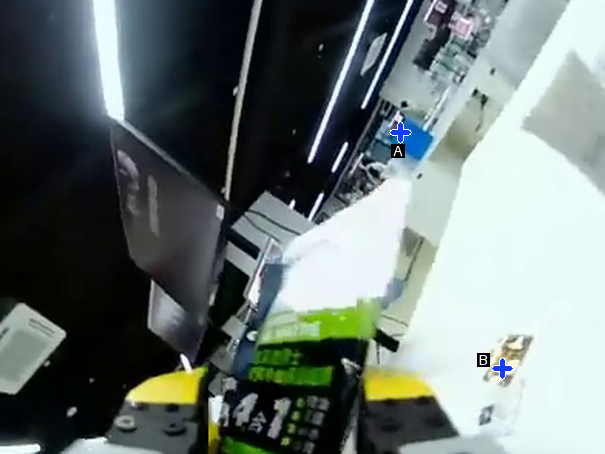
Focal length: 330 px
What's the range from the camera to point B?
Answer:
29 cm
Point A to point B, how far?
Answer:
285 cm
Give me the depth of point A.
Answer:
285 cm
